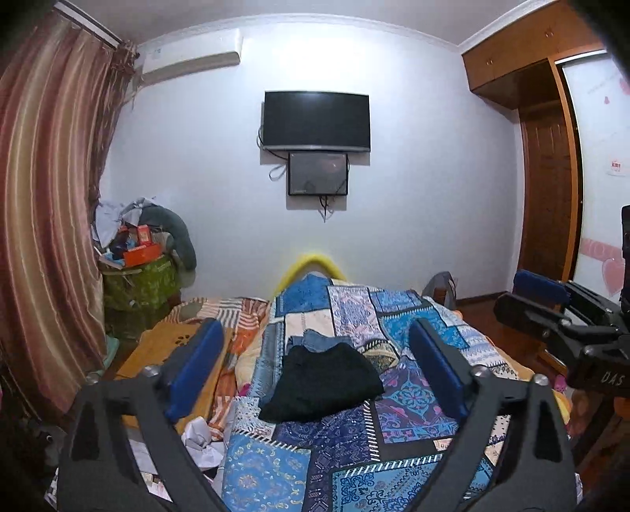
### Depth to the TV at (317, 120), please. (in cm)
143.1 centimetres

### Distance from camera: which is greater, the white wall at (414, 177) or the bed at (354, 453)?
The white wall

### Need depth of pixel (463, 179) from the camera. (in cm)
168.9 centimetres

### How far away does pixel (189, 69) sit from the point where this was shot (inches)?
49.7 inches

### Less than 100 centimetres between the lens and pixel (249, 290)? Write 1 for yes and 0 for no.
0

